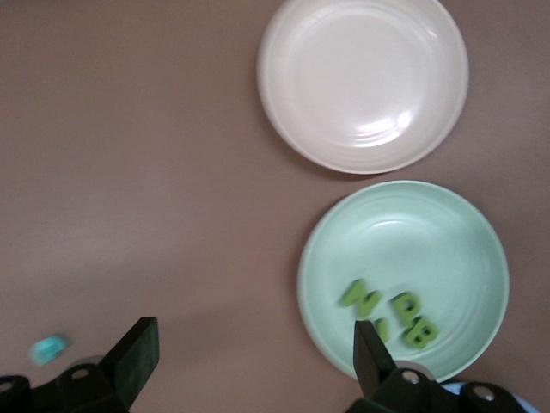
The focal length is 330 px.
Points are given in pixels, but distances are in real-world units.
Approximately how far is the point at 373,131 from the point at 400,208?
8.3cm

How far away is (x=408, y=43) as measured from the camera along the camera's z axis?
0.341 m

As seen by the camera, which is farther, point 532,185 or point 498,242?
point 532,185

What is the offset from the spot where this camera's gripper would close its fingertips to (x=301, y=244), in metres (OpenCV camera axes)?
(0.035, -0.026, 0.182)

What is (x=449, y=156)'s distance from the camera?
344mm

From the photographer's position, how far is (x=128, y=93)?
0.350 meters

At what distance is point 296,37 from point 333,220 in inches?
7.50

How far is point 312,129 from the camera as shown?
1.107ft

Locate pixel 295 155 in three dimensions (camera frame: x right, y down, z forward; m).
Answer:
(0.018, -0.057, 0.348)

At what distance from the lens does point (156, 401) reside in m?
0.347

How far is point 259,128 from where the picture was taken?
1.143 feet

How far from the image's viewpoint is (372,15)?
0.342m

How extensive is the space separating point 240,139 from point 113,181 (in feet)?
0.461

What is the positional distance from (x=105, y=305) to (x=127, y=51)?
0.270 m

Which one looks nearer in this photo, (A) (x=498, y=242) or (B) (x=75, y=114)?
(A) (x=498, y=242)

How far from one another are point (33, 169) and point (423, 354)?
0.449m

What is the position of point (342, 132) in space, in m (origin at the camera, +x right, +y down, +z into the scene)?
(0.066, -0.080, 0.341)

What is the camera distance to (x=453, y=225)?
334 mm

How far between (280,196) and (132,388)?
24.4cm

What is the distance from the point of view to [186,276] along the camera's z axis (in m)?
0.348

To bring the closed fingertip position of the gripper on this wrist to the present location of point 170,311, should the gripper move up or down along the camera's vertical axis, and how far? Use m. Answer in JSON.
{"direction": "down", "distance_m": 0.043}

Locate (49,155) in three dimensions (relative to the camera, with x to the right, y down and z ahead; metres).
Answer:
(-0.243, -0.058, 0.351)

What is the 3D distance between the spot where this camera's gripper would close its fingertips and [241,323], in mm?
192

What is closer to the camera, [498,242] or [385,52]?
[498,242]

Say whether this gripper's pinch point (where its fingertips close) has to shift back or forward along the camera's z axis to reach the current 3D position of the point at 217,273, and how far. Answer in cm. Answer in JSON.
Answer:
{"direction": "forward", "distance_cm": 18.3}
